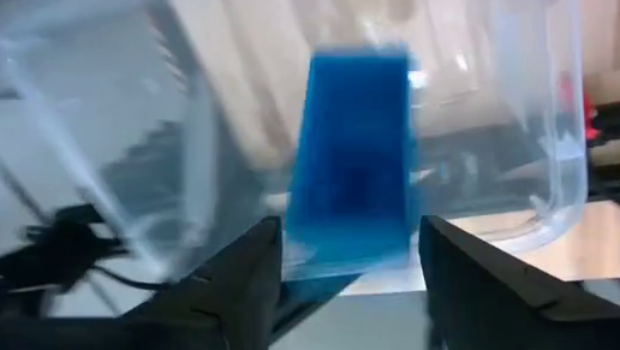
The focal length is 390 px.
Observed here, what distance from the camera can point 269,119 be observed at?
1.156ft

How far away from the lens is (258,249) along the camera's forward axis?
3.25 inches

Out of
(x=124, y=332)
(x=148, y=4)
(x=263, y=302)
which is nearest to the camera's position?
(x=124, y=332)

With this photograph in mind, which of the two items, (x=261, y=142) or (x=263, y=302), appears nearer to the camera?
(x=263, y=302)

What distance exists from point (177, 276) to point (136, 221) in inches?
1.97

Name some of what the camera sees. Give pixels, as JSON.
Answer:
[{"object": "blue block", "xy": [353, 153]}, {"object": "bin", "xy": [542, 136]}]

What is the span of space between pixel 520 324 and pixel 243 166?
333 mm

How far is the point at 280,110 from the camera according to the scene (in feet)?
1.13

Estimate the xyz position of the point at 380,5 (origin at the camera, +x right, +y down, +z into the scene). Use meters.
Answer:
(0.051, -0.123, 0.279)

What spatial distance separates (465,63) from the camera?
28.6 cm

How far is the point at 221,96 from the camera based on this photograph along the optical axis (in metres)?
0.35

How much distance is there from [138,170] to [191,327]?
12.06 inches

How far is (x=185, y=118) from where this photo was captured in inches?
14.21

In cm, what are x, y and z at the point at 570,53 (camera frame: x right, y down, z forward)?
(18.3, -8.5, 26.5)

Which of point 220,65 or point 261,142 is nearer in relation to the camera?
point 220,65

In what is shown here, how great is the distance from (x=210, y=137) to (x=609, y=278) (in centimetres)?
39.3

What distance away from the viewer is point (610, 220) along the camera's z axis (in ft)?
1.05

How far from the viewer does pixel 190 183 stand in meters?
0.34
